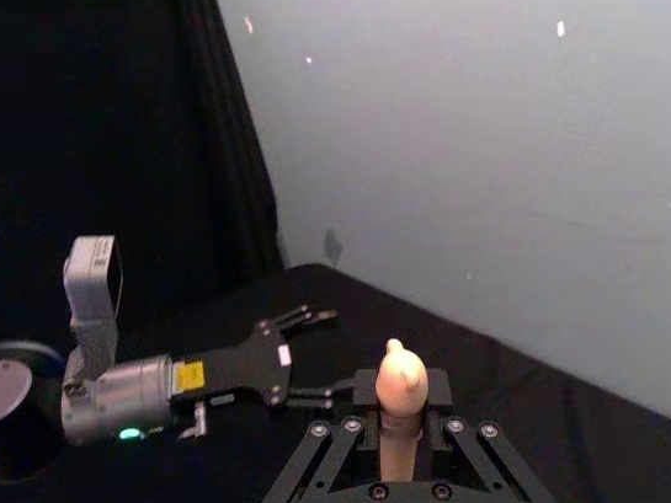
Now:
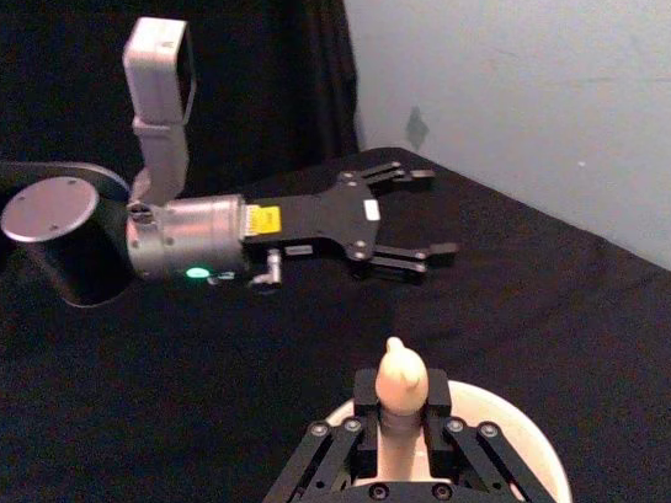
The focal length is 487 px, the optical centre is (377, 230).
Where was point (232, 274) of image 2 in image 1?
[161, 428]
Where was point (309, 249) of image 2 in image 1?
[231, 397]
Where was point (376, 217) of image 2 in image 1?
[288, 361]
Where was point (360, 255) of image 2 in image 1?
[275, 399]
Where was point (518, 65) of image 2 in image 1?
[409, 197]
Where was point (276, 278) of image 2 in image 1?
[202, 430]
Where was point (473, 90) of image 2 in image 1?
[375, 215]
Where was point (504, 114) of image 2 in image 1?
[403, 236]
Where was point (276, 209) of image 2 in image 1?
[199, 365]
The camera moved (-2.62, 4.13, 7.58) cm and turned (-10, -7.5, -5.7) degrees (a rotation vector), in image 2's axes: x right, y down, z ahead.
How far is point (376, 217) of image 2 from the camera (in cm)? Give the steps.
Same point in image 1: (288, 361)
Lens distortion: small
Without the rotation = (288, 361) rotated by (10, 7.5, 5.7) degrees = (347, 266)
Shift in y = 266 - 217 = 49 px
Pixels from centre = 266 - 230 = 36 px
Depth = (focal length * move down - pixels from centre * move ahead) / shift = (487 * 4.13 - 36 * 7.58) / 49 = (2011.31 - 272.88) / 49 = 1738.43 / 49 = 35.5 cm
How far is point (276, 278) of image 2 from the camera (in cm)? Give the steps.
Same point in image 1: (202, 430)
Lens distortion: small
Without the rotation = (202, 430) rotated by (10, 7.5, 5.7) degrees = (265, 318)
Shift in y = 318 - 278 = 40 px
Pixels from centre = 318 - 230 = 88 px
Depth = (focal length * move down - pixels from centre * move ahead) / shift = (487 * 4.13 - 88 * 7.58) / 40 = (2011.31 - 667.04) / 40 = 1344.27 / 40 = 33.6 cm
